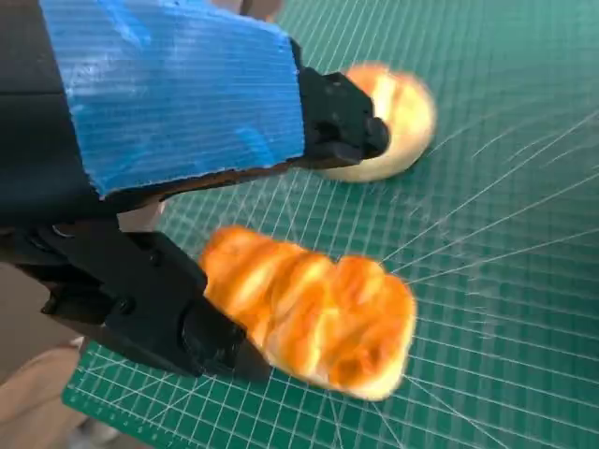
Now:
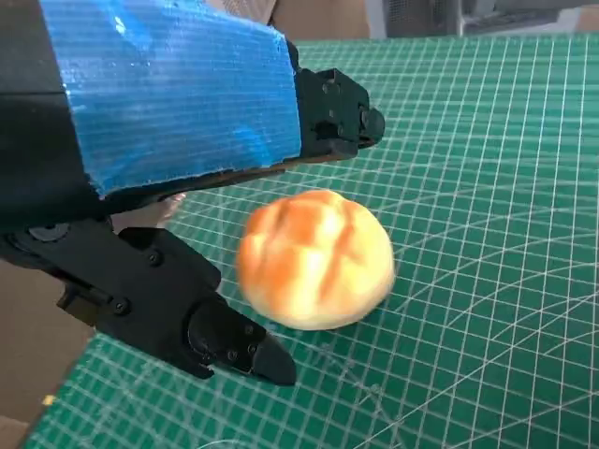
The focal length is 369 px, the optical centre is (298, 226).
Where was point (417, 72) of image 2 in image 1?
out of view
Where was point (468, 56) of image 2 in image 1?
out of view
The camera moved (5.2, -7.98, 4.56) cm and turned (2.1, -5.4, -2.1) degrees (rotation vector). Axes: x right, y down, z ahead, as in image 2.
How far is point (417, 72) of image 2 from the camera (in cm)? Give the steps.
Match in image 1: out of view, so can't triangulate
Depth by eye ≈ 27.7 cm
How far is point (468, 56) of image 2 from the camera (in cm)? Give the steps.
Match in image 1: out of view, so can't triangulate
Depth by eye ≈ 27.0 cm
